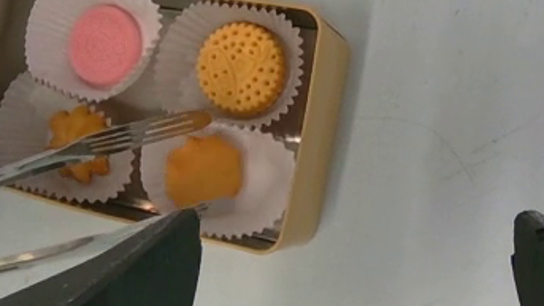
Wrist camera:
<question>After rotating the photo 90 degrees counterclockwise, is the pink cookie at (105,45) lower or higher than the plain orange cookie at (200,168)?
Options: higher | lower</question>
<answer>lower</answer>
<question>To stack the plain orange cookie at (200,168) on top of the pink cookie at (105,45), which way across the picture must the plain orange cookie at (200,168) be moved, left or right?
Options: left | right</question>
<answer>left</answer>
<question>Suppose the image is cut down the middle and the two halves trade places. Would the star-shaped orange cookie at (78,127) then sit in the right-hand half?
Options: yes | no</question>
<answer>yes</answer>
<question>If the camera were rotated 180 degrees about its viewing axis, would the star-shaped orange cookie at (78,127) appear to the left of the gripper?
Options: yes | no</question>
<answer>no</answer>
